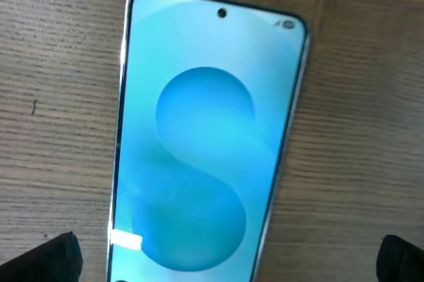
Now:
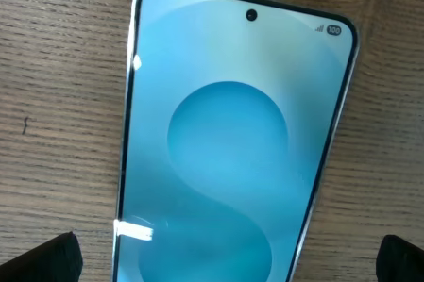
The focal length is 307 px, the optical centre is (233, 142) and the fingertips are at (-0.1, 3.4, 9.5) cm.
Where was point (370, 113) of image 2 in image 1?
[324, 94]
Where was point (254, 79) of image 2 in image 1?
[226, 65]
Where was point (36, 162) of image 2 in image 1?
[43, 139]
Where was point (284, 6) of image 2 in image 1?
[248, 5]
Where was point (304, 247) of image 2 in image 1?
[273, 212]
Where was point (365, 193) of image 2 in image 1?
[324, 163]
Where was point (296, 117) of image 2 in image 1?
[262, 97]
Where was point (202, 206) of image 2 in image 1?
[186, 175]
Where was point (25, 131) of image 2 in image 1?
[34, 112]
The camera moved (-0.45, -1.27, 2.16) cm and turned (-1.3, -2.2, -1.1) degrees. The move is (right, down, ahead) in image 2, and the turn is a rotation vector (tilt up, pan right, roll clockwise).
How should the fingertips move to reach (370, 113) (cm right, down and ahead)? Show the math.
In image 1: (324, 94)
Lens distortion: small
Without the rotation = (324, 94) rotated by (1.3, 2.2, 1.1) degrees = (338, 88)
Disparity in x = 338 − 370 = -32 px
Pixels from centre = 338 − 233 = 105 px
Depth = (focal length × move right − pixels from centre × move ahead) ÷ disparity = (307 × (-0.45) − 105 × 2.16) ÷ (-32) = (-138.15 − 226.8) ÷ (-32) = -364.95 ÷ (-32) = 11.4 cm
Right of the camera = (x − centre x) × depth ÷ focal length = (370 − 233) × 11.4 ÷ 307 = 5.1 cm
Down from the camera = (y − centre y) × depth ÷ focal length = (113 − 142) × 11.4 ÷ 307 = -1.1 cm
Offset = (right, down, depth) − fingertips = (5.1, -1.1, 11.4) − (-0.1, 3.4, 9.5) = (5.2, -4.5, 1.9) cm
Would closing now pinch that exact spot? no
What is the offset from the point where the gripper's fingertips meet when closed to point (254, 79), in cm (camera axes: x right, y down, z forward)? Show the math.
In image 1: (226, 65)
Lens distortion: small
Without the rotation = (226, 65) rotated by (1.3, 2.2, 1.1) degrees = (239, 58)
Disparity in y = 58 − 79 = -21 px
Pixels from centre = 58 − 142 = -84 px
Depth = (focal length × move down − pixels from centre × move ahead) ÷ disparity = (307 × (-1.27) − (-84) × 2.16) ÷ (-21) = (-389.89 − (-181.44)) ÷ (-21) = -208.45 ÷ (-21) = 9.9 cm
Right of the camera = (x − centre x) × depth ÷ focal length = (254 − 233) × 9.9 ÷ 307 = 0.7 cm
Down from the camera = (y − centre y) × depth ÷ focal length = (79 − 142) × 9.9 ÷ 307 = -2.0 cm
Offset = (right, down, depth) − fingertips = (0.7, -2.0, 9.9) − (-0.1, 3.4, 9.5) = (0.8, -5.4, 0.4) cm
Would closing now pinch that exact spot? no
